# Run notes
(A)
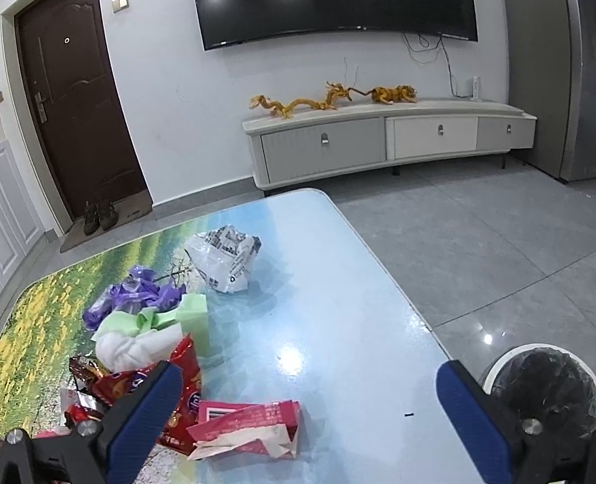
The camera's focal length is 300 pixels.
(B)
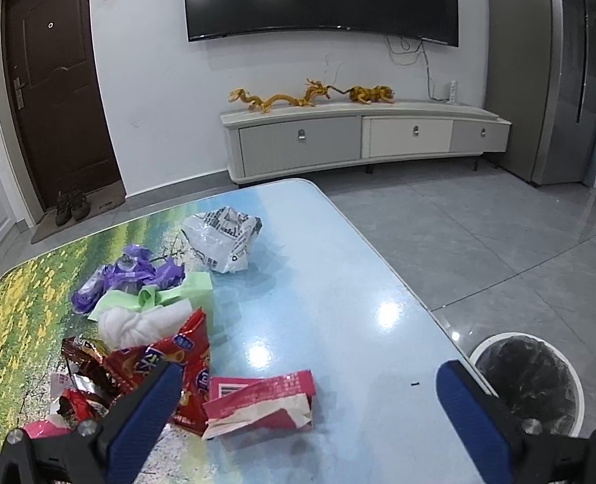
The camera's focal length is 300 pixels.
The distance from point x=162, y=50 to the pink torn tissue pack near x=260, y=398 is 62.1 inches.
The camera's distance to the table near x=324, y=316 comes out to 9.7 inches.
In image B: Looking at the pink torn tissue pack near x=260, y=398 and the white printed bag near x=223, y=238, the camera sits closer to the pink torn tissue pack.
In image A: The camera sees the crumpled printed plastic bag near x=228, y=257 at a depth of 11.5 inches.
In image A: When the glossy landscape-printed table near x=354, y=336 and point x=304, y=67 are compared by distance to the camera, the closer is the glossy landscape-printed table near x=354, y=336.
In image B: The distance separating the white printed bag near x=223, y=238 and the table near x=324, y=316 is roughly 4.9 inches.
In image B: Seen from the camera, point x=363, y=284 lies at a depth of 10.8 inches.
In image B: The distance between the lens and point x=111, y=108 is 48.5 inches.
